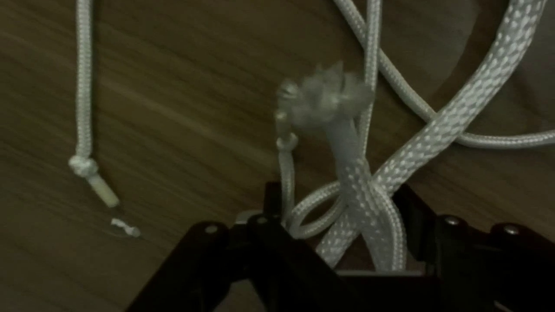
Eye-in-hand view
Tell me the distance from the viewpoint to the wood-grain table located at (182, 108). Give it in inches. 6.4 in.
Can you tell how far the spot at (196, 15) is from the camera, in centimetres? 15.4 cm.
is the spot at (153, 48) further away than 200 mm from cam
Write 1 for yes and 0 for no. 0
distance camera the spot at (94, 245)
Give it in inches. 7.1 in.
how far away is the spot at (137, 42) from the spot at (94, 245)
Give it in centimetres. 11.5 cm.
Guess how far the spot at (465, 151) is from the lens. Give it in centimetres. 16.6 cm.
